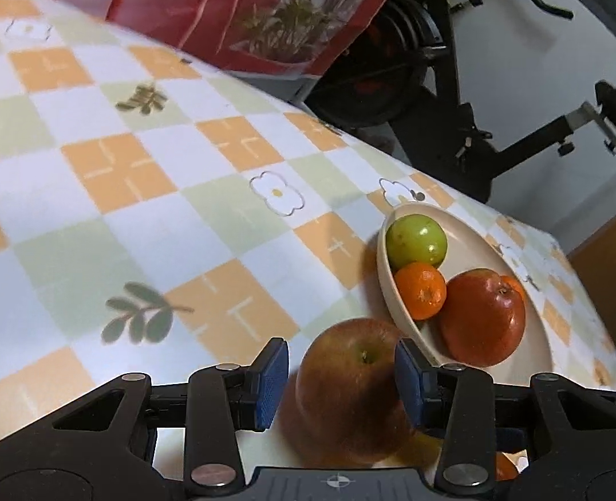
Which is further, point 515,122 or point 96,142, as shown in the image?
point 515,122

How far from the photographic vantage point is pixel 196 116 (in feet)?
1.001

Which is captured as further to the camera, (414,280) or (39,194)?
(414,280)

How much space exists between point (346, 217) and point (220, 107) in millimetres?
136

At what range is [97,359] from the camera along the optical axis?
0.162 meters

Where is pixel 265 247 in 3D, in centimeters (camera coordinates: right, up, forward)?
(-2.6, 0.2, 26.2)

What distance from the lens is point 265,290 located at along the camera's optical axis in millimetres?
240

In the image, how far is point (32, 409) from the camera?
0.433 feet

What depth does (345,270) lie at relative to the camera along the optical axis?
29.0 centimetres

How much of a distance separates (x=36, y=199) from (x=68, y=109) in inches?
3.17

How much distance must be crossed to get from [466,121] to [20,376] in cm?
115.0

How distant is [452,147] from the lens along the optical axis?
1219 millimetres

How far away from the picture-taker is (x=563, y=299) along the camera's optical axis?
0.502 metres

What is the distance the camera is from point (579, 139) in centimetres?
121.5

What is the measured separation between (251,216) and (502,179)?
139.0 centimetres

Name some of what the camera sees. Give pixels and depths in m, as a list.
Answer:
- plate [540, 342]: 0.338 m
- green fruit [415, 239]: 0.286 m
- checked bench [62, 226]: 0.187 m
- loose red apple [355, 391]: 0.150 m

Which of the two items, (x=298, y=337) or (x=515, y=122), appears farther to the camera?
(x=515, y=122)

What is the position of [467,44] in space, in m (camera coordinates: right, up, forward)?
(0.563, 0.741, 1.338)
